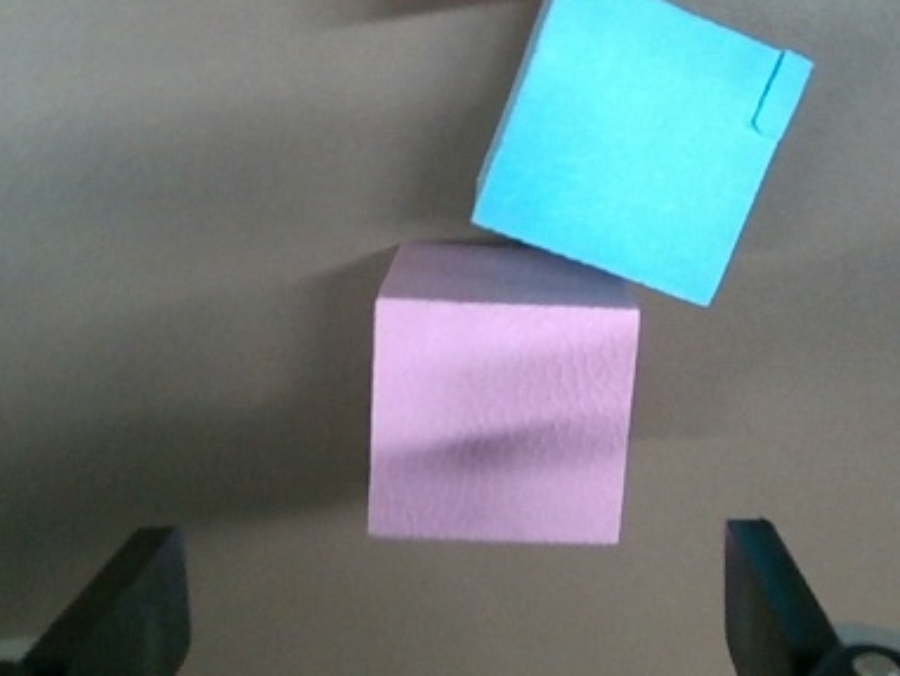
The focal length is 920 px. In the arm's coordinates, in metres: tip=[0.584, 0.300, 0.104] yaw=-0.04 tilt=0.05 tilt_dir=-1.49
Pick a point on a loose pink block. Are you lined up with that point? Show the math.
Loose pink block: at (504, 424)
Spot straight below the gripper: (467, 428)
Gap right in the picture: about 0.008 m
Gap up in the picture: about 0.000 m
Picture right, in the arm's axes = (cos(yaw), sin(yaw)) = (cos(-0.04), sin(-0.04)) = (0.999, -0.040)
Picture up, in the arm's axes = (-sin(yaw), cos(yaw)) = (0.040, 0.999)
Move = gap right * picture right + gap up * picture up = 0.008 * (0.999, -0.040) + 0.000 * (0.040, 0.999) = (0.008, 0.000) m
Goal = tip + move = (0.584, 0.300) + (0.008, 0.000) = (0.592, 0.300) m
Distance to move = sqrt(0.008^2 + 0.000^2) = 0.008 m
Lined up (within 0.02 m)? 0.008 < 0.02, so yes
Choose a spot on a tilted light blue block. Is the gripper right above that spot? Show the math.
Tilted light blue block: at (641, 135)
Spot straight below the gripper: (467, 428)
Gap right in the picture: about 0.039 m
Gap up in the picture: about 0.067 m
Picture right, in the arm's axes = (cos(yaw), sin(yaw)) = (cos(-0.04), sin(-0.04)) = (0.999, -0.040)
Picture up, in the arm's axes = (-sin(yaw), cos(yaw)) = (0.040, 0.999)
Move = gap right * picture right + gap up * picture up = 0.039 * (0.999, -0.040) + 0.067 * (0.040, 0.999) = (0.042, 0.065) m
Goal = tip + move = (0.584, 0.300) + (0.042, 0.065) = (0.626, 0.365) m
Distance to move = sqrt(0.042^2 + 0.065^2) = 0.077 m
Lined up (within 0.02 m)? 0.077 >= 0.02, so no
